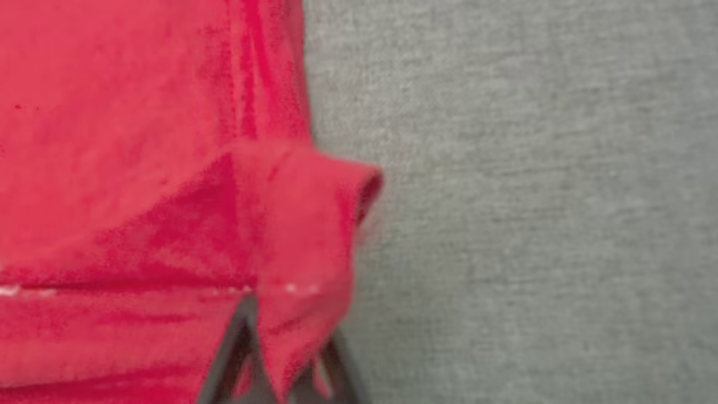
Prompt: Depth estimate for the surface at (102, 334), please. Answer in centimetres. Just the number.
Response: 14

Prompt: Checking: how far is the surface at (682, 223) from my camera right now, in centimetres? Just the number.
Response: 14

Prompt: Guess how far the surface at (182, 160) is from the lens. Answer in centimetres. Just the number.
Response: 15

Prompt: Does the surface at (62, 14) or the surface at (633, 364) sit farther from the camera?
Response: surface at (62, 14)

